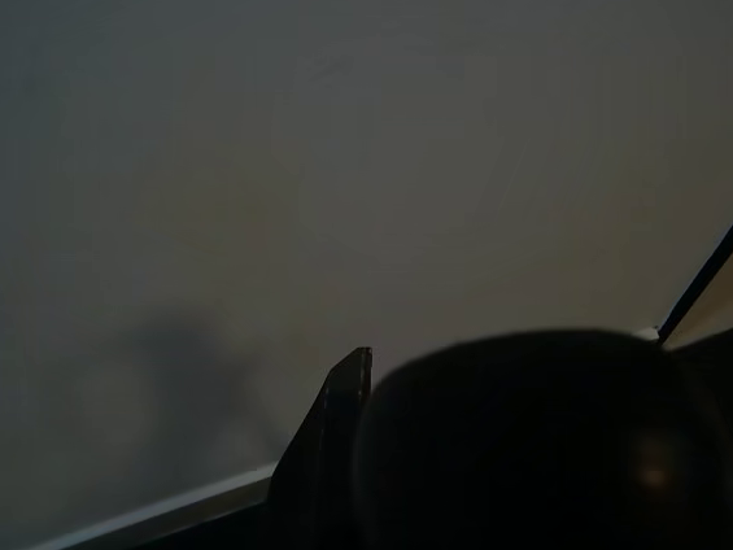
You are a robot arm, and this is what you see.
Question: Estimate the distance between the camera and pixel (38, 83). Measure in centimetres. Format: JSON
Answer: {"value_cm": 23.5}

Question: Where along the depth axis is pixel (216, 244), counting from the camera (centimetres)? Format: JSON
Answer: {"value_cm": 33.4}

Question: Could you check if pixel (328, 69) is closer to the camera than 13 cm? Format: JSON
Answer: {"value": false}

Question: in the picture how much farther away pixel (234, 262) is than pixel (437, 95)
Measure in centimetres. Format: JSON
Answer: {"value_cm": 5.1}

Question: What's the as-the-crow-flies distance from pixel (234, 262) to pixel (216, 244) (centimetres)? Format: JSON
Answer: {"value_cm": 2.1}

